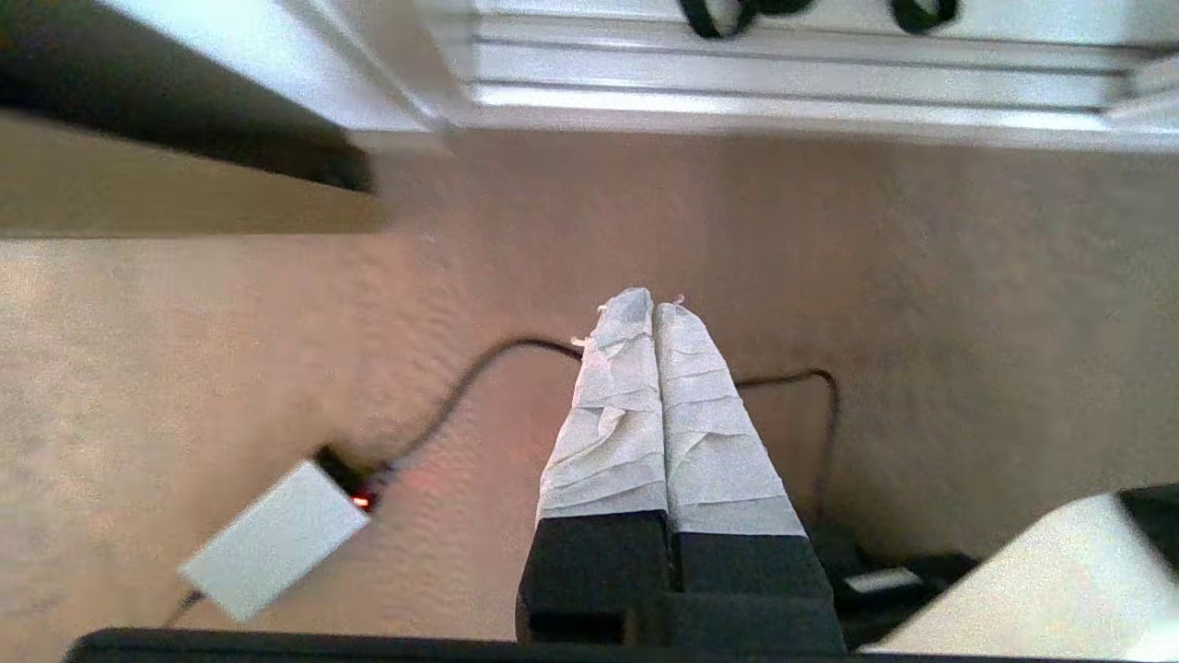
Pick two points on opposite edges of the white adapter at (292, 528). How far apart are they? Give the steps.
True size ~ 10.5 cm
Edge pixels: (264, 494), (320, 562)
Size in pixels = sqrt((320 - 264)**2 + (562 - 494)**2) = 88 px
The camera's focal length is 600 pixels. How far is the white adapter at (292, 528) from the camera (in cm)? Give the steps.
Depth = focal length * true size / size in pixels = 600 * 10.5 / 88 = 71.6 cm
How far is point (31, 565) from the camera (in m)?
0.750
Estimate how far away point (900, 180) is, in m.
0.766
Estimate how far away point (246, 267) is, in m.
0.708
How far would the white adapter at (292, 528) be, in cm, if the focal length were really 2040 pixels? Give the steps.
Depth = focal length * true size / size in pixels = 2040 * 10.5 / 88 = 243.4 cm
